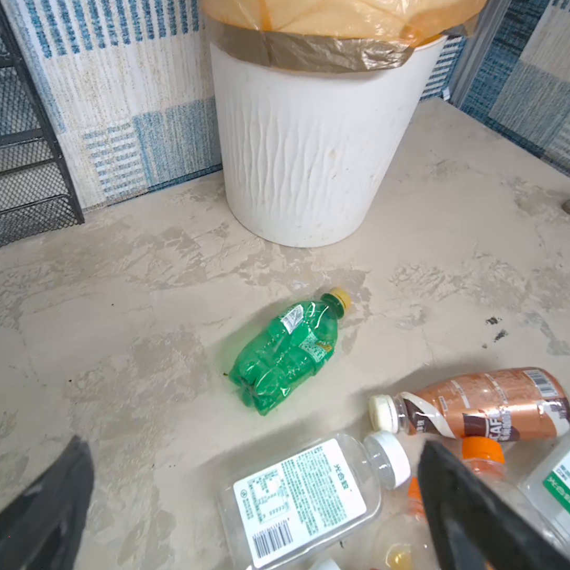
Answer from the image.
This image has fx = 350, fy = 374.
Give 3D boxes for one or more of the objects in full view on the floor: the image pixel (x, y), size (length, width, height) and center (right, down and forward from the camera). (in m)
green plastic bottle: [297, 344]; [0.157, 0.056, 0.047]; [0.015, 0.057, 0.378] m

